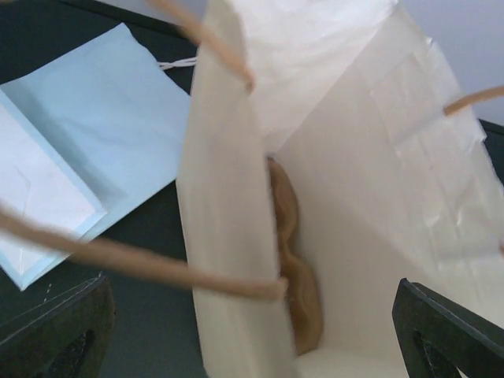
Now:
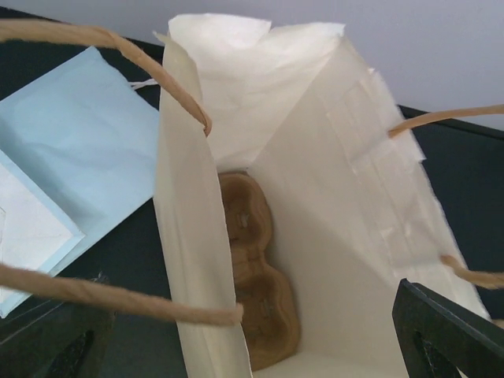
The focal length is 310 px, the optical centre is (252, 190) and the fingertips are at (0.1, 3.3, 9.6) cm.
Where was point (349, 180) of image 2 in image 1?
[391, 164]
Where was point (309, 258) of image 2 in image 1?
[338, 249]
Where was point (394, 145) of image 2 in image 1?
[450, 123]
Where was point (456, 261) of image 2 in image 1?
out of view
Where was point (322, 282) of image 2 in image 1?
[350, 274]
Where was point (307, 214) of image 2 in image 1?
[338, 202]
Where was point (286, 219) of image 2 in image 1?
[313, 208]
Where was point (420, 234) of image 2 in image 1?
[475, 222]
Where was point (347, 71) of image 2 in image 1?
[399, 42]
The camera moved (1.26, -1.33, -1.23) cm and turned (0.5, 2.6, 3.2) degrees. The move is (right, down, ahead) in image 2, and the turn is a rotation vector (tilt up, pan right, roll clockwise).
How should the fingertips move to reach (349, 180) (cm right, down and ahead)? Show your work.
In image 1: (391, 164)
Lens distortion: small
Corrected for the turn = (391, 164) rotated by (-0.5, -2.6, -3.2) degrees = (373, 160)
Shift in x = 373 - 349 = 24 px
Pixels from centre = 373 - 252 = 121 px
Depth = (focal length * move right - pixels from centre * move ahead) / shift = (310 * 1.26 - 121 * (-1.23)) / 24 = (390.6 - (-148.83)) / 24 = 539.43 / 24 = 22.5 cm
Right of the camera = (x - centre x) * depth / focal length = (349 - 252) * 22.5 / 310 = 7.0 cm
Down from the camera = (y - centre y) * depth / focal length = (180 - 190) * 22.5 / 310 = -0.7 cm
Offset = (right, down, depth) - fingertips = (7.0, -0.7, 22.5) - (0.1, 3.3, 9.6) = (6.9, -4.0, 12.9) cm
Between the fingers? no
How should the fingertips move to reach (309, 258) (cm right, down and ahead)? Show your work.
In image 1: (338, 249)
Lens distortion: small
Corrected for the turn = (338, 249) rotated by (-0.5, -2.6, -3.2) degrees = (326, 247)
Shift in x = 326 - 309 = 17 px
Pixels from centre = 326 - 252 = 74 px
Depth = (focal length * move right - pixels from centre * move ahead) / shift = (310 * 1.26 - 74 * (-1.23)) / 17 = (390.6 - (-91.02)) / 17 = 481.62 / 17 = 28.3 cm
Right of the camera = (x - centre x) * depth / focal length = (309 - 252) * 28.3 / 310 = 5.2 cm
Down from the camera = (y - centre y) * depth / focal length = (258 - 190) * 28.3 / 310 = 6.2 cm
Offset = (right, down, depth) - fingertips = (5.2, 6.2, 28.3) - (0.1, 3.3, 9.6) = (5.1, 2.9, 18.7) cm
Between the fingers? no
